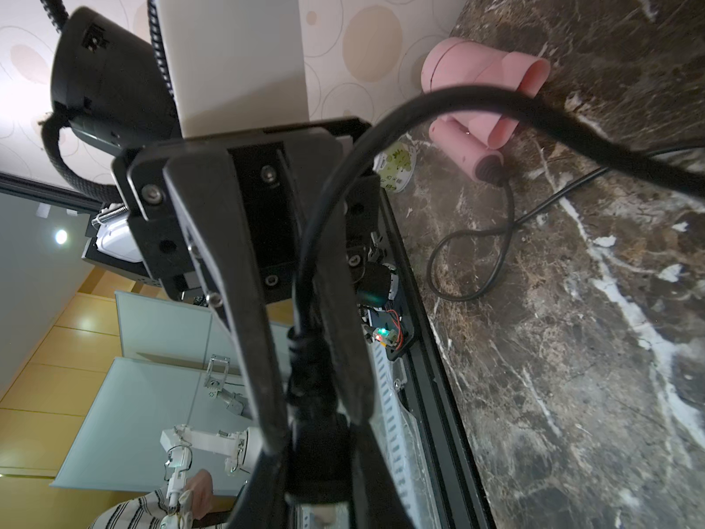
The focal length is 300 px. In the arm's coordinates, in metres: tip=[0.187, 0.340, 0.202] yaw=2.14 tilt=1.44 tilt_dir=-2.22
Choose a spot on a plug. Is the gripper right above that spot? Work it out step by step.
Plug: at (313, 431)
Spot straight below the gripper: (693, 477)
Offset right in the image ≈ 0.016 m (measured parallel to the ground, though from here the point appears left of the landing spot)
Offset up in the image ≈ -0.004 m
Image right, in the arm's axes = (cos(yaw), sin(yaw)) = (cos(2.14), sin(2.14)) = (-0.539, 0.842)
Image up, in the arm's axes = (-sin(yaw), cos(yaw)) = (-0.842, -0.539)
Move = offset right * image right + offset up * image up = 0.016 * (-0.539, 0.842) + (-0.004) * (-0.842, -0.539) = (-0.005, 0.016) m
Goal = tip + move = (0.187, 0.340) + (-0.005, 0.016) = (0.182, 0.356) m
Length of the move = sqrt((-0.005)^2 + 0.016^2) = 0.017 m
Lined up (within 0.02 m)? 0.017 < 0.02, so yes
